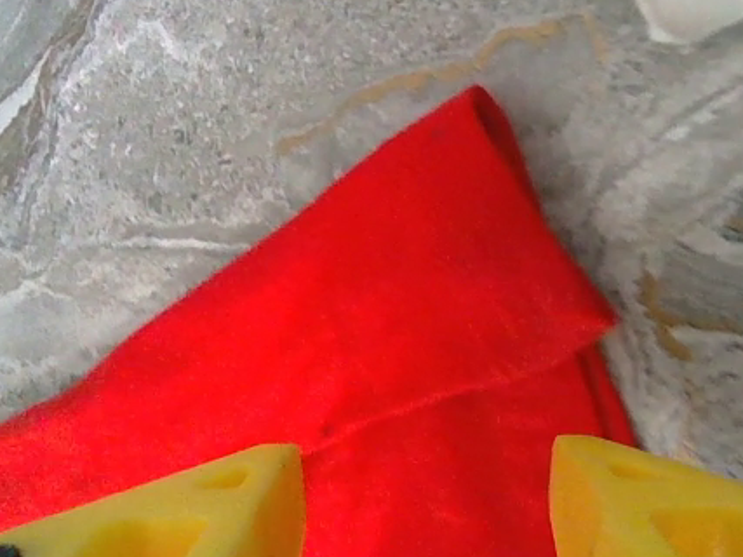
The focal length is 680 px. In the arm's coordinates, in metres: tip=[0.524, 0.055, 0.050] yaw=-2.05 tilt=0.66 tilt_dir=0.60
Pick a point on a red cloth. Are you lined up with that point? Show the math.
Red cloth: pixel (408, 331)
Spot straight below the gripper: (513, 404)
Offset right in the picture ≈ -0.019 m
Offset up in the picture ≈ 0.010 m
Picture right, in the arm's axes = (cos(yaw), sin(yaw)) = (cos(-2.05), sin(-2.05)) = (-0.461, -0.887)
Picture up, in the arm's axes = (-sin(yaw), cos(yaw)) = (0.887, -0.461)
Move = offset right · picture right + offset up · picture up = -0.019 · (-0.461, -0.887) + 0.010 · (0.887, -0.461) = (0.018, 0.012) m
Target = tip + move = (0.524, 0.055) + (0.018, 0.012) = (0.542, 0.067) m
Distance to move = √(0.018² + 0.012²) = 0.022 m
Lined up (within 0.02 m)? 0.022 ≥ 0.02, so no
